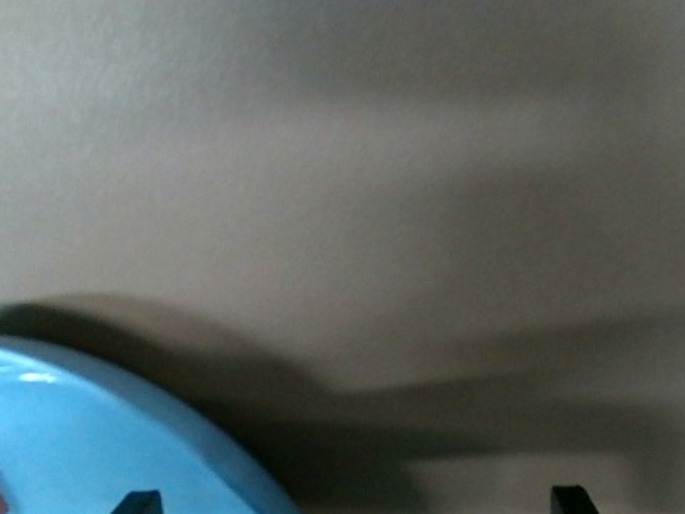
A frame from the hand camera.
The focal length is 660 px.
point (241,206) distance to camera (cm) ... 15.8
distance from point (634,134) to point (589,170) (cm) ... 1.1
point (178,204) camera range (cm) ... 16.4
